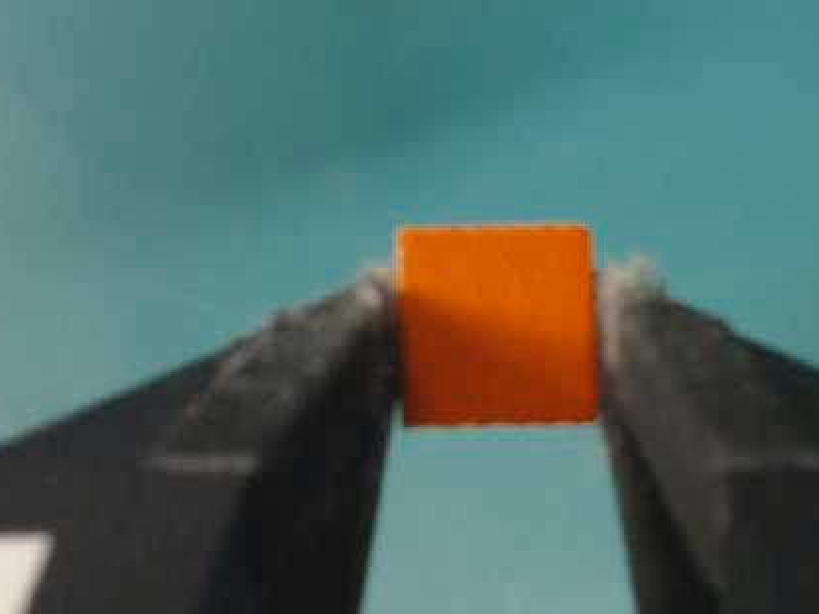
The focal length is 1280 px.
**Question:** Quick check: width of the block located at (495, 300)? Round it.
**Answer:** ~2 centimeters.

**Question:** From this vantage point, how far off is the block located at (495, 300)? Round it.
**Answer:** ~15 centimeters.

